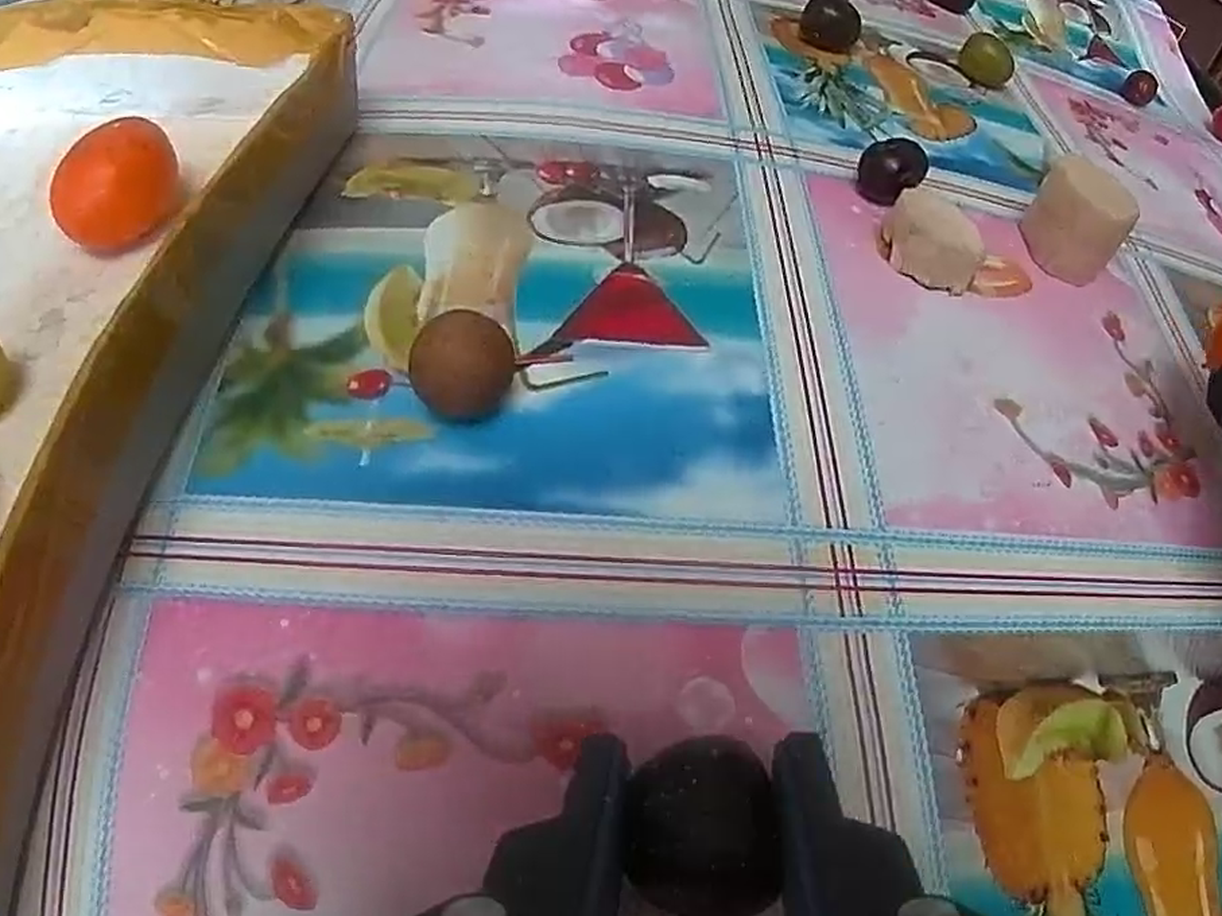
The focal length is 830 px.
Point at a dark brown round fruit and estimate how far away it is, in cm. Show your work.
Pixel: (457, 356)
Edges: (443, 418), (479, 312)
Span in the image = √((479 − 443)² + (418 − 312)²) = 112 px
True span ≈ 2.2 cm
Distance = focal length × true span ÷ span in the image = 830 × 2.2 ÷ 112 = 16.3 cm
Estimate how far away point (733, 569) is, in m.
0.159
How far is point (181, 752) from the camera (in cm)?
11.7
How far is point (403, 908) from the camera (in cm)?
11.4
